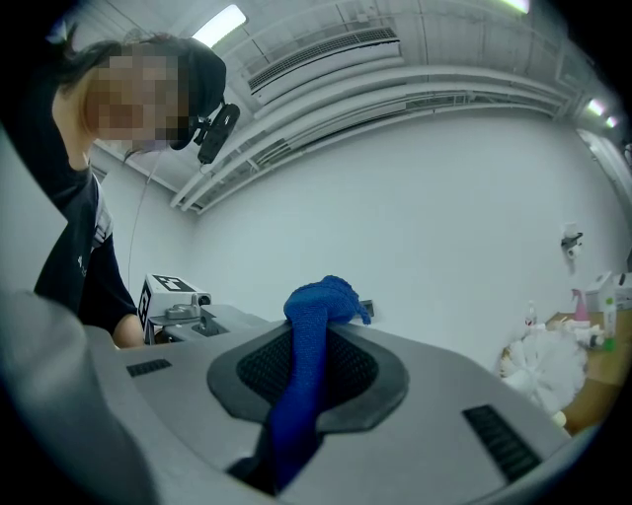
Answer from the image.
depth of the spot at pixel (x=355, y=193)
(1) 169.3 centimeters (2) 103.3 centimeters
2
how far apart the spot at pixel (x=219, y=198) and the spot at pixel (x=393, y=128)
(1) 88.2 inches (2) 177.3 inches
1
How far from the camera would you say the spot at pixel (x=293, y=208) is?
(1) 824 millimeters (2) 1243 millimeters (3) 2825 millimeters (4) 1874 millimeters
2
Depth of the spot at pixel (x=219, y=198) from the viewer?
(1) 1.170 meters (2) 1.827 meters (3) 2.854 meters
2
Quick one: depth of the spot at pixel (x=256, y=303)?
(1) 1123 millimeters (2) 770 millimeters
1
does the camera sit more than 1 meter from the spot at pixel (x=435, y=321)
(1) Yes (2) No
2
